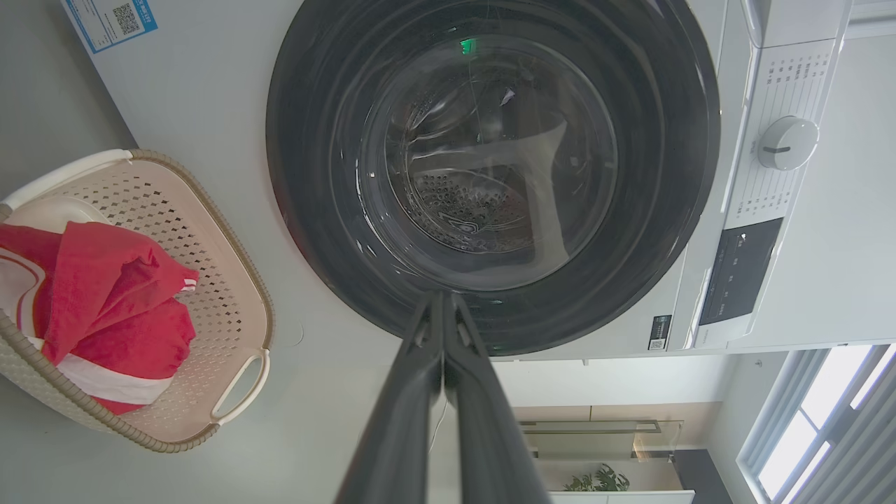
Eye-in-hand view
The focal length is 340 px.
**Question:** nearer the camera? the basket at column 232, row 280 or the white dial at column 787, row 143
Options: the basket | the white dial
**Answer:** the white dial

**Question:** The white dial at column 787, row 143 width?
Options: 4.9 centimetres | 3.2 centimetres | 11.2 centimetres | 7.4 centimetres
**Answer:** 4.9 centimetres

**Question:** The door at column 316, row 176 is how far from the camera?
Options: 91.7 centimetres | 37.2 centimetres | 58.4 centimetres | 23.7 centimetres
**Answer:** 37.2 centimetres

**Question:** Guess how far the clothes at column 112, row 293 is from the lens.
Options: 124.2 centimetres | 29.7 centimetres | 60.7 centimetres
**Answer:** 29.7 centimetres

